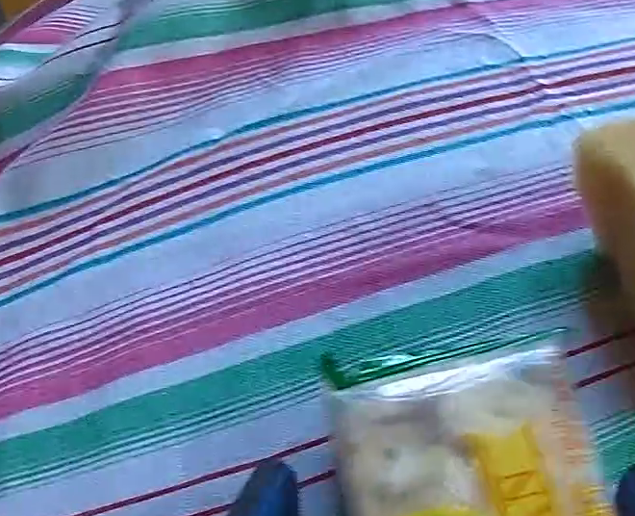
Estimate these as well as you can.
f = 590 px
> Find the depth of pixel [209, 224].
about 16.5cm
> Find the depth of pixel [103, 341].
about 15.1cm
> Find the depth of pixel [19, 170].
about 18.4cm
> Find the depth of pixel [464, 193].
about 15.5cm
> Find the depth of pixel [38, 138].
about 19.3cm
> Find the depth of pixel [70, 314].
about 15.7cm
